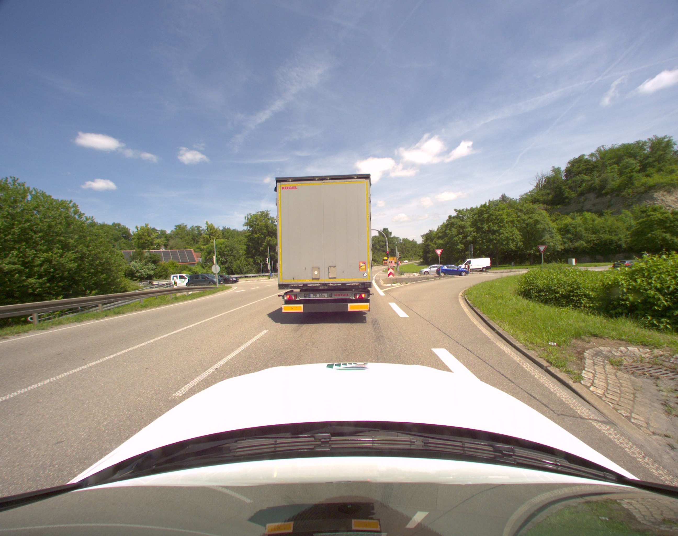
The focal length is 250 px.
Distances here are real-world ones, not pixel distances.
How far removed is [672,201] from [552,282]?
369ft

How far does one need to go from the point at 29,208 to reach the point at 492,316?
73.6 ft

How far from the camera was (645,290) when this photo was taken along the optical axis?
16.9 ft

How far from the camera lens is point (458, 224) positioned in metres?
50.1

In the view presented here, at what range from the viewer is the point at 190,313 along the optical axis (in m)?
9.35

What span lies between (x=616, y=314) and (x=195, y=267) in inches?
2655

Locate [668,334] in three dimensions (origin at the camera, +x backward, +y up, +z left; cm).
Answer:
(-446, -118, -570)

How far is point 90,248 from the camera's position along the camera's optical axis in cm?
1537

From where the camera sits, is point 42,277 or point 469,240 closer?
point 42,277

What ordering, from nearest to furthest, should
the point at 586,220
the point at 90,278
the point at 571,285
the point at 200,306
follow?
1. the point at 571,285
2. the point at 200,306
3. the point at 90,278
4. the point at 586,220

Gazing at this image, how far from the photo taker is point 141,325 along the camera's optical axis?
739 cm

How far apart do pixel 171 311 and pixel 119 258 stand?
12676mm

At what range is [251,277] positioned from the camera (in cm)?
5466

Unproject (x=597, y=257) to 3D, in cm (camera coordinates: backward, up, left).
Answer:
(-5379, 188, -5370)

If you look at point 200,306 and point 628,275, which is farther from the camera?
point 200,306

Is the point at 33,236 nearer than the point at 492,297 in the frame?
No

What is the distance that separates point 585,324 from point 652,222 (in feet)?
201

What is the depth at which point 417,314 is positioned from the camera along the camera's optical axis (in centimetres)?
793

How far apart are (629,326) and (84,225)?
2374 centimetres

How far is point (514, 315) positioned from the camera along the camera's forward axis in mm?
6311

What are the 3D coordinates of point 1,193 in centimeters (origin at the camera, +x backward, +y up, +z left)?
(-1311, 371, 1769)

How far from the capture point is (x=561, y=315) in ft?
19.0

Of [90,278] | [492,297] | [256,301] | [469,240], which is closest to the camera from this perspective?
[492,297]
